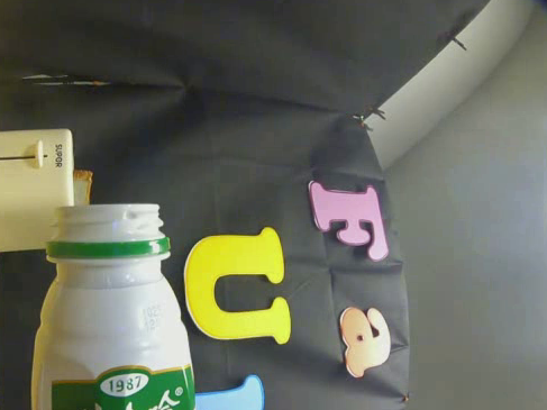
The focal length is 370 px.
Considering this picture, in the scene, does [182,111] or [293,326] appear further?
[182,111]

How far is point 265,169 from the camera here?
4.302 ft

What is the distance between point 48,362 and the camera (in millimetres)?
80

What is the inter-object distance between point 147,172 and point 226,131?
38.3 centimetres

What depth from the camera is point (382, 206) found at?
1.606 metres

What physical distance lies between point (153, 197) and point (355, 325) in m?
0.798

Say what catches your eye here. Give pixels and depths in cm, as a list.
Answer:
- cream toaster [11, 185]: 42.2 cm
- white yogurt-drink bottle [114, 388]: 8.0 cm

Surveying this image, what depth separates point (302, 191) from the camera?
1359mm

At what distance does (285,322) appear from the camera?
3.342 ft

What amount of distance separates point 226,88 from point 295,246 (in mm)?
698

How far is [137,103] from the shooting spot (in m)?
1.158

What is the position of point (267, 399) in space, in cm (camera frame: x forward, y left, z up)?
(86.0, -2.5, -57.3)

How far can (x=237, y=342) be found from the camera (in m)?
0.903

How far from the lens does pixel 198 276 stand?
0.949m

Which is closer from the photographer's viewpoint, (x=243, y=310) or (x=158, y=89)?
(x=243, y=310)

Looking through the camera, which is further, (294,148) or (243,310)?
(294,148)

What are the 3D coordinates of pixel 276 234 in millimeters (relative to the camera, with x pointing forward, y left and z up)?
(1181, -11, -104)

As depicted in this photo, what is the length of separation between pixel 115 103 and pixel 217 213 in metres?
0.538
